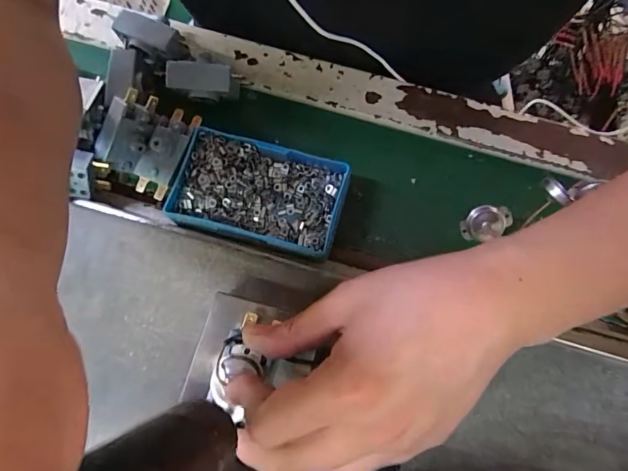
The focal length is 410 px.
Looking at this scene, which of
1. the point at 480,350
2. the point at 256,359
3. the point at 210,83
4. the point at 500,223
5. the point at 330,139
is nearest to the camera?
the point at 480,350

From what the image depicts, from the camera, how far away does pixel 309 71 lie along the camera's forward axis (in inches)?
12.92

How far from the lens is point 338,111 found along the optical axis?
322mm

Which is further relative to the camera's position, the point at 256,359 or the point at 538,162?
the point at 538,162

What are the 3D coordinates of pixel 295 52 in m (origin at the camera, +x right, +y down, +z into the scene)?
(-0.014, -0.148, 0.336)

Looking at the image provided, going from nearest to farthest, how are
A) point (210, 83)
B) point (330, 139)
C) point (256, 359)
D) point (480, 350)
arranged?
1. point (480, 350)
2. point (256, 359)
3. point (210, 83)
4. point (330, 139)

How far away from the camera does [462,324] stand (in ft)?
0.56

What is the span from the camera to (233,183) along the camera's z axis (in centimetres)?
30.7

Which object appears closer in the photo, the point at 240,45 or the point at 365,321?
the point at 365,321

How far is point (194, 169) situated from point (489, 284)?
218 millimetres

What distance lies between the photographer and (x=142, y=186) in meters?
0.31

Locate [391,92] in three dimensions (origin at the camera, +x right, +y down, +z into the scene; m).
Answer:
(0.061, -0.112, 0.318)

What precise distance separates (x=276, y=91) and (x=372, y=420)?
25.5 centimetres

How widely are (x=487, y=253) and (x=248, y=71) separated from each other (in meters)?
0.24

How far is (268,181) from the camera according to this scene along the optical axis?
30.8cm

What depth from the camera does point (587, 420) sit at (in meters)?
0.23

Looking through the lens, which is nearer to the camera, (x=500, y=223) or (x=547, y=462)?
(x=547, y=462)

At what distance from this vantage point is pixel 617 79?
0.69 m

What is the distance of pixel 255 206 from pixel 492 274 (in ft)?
0.60

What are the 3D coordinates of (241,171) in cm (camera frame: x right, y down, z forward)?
(-5.2, -4.7, 30.6)

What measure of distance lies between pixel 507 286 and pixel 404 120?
0.603 feet

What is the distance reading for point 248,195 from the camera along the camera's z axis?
0.31m

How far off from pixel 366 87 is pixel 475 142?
0.09 m
